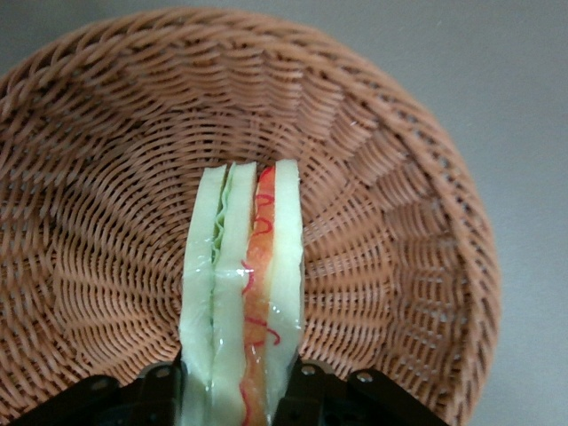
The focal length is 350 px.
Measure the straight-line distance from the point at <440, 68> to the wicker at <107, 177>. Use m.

0.211

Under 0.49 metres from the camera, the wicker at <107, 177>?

yes

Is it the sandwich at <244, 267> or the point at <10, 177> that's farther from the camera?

point at <10, 177>

